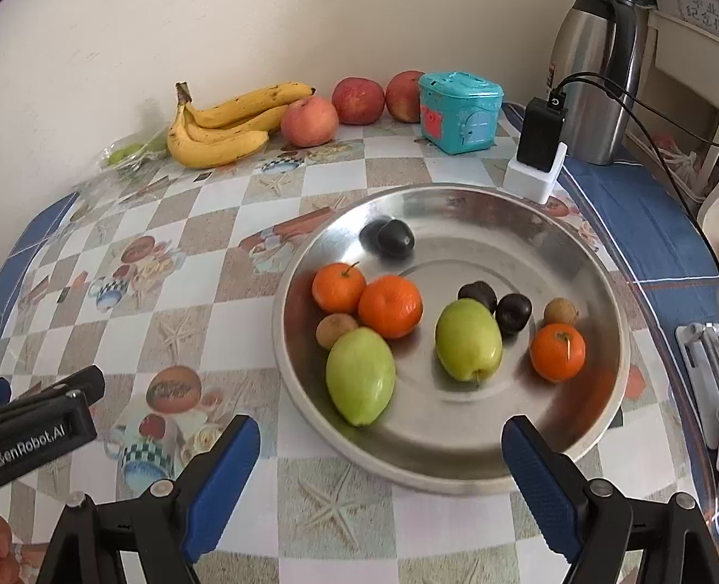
How far is pixel (631, 162) from where the picture was taken? Report lengths in centimeters. No need to be exact. The z-distance from the camera to pixel (631, 162) is 36 cm.
depth of pixel (494, 567)
Report lengths in centimeters. No need to be exact. The depth of pixel (494, 567) is 12 cm.
Check if pixel (273, 383) is closer to camera than pixel (309, 66). Yes.
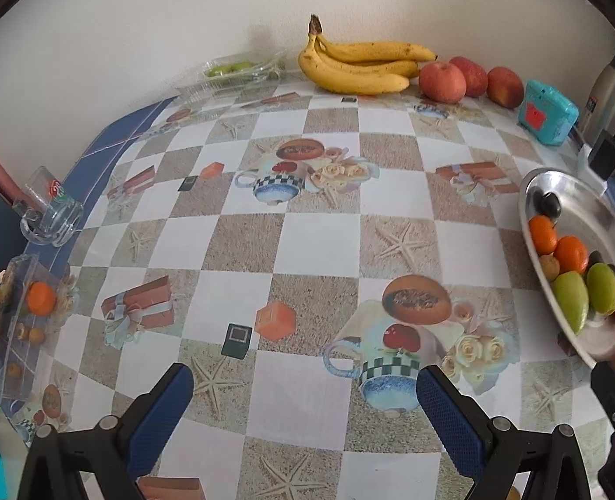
How far is pixel (215, 363) from where the picture was taken? Report lengths in centimeters. No need to be exact. The z-distance from the camera to pixel (215, 363) is 17 cm.
depth of pixel (152, 162)
Report lengths in centimeters. No need to be exact. The depth of pixel (152, 162) is 33 cm.
Check if pixel (247, 296) is closer to camera than pixel (360, 77). Yes.
